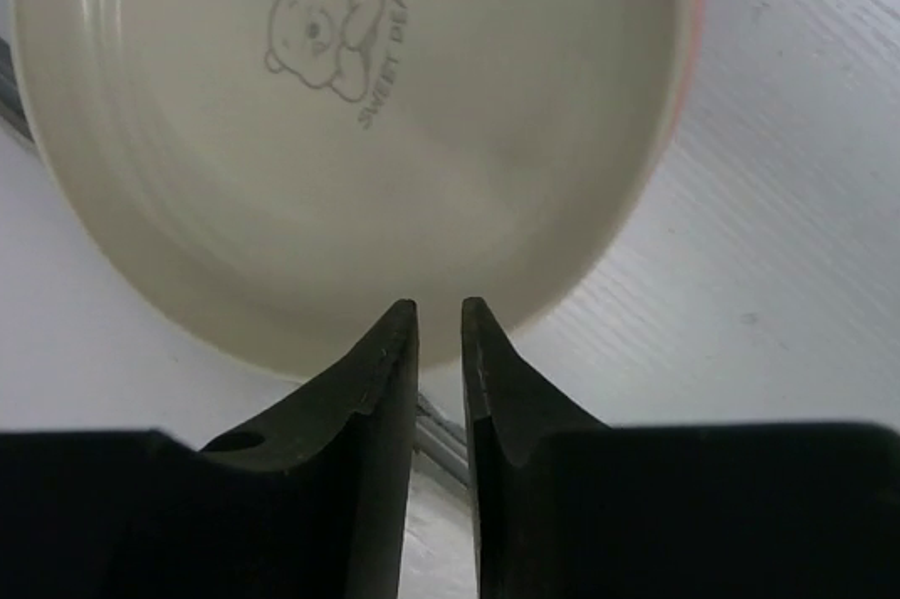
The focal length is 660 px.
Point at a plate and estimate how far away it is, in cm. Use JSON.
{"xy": [346, 66], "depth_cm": 21.4}
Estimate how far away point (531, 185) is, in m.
0.210
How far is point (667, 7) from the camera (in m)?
0.172
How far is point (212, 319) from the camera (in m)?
0.222
